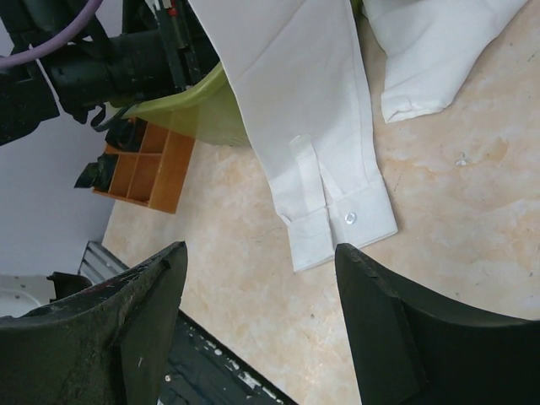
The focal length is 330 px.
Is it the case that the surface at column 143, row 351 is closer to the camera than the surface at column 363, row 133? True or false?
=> True
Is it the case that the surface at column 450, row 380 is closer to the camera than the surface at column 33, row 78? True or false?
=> True
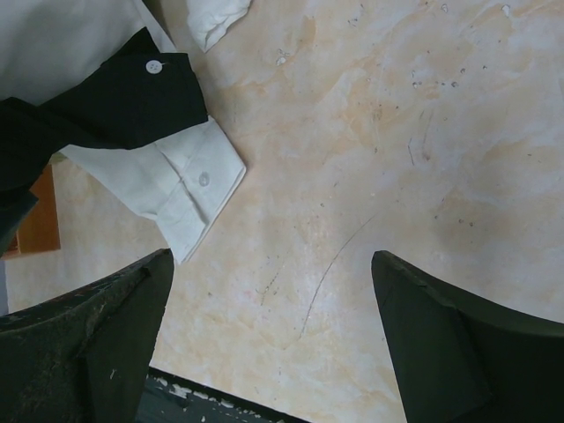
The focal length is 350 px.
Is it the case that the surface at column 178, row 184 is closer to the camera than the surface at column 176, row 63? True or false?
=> False
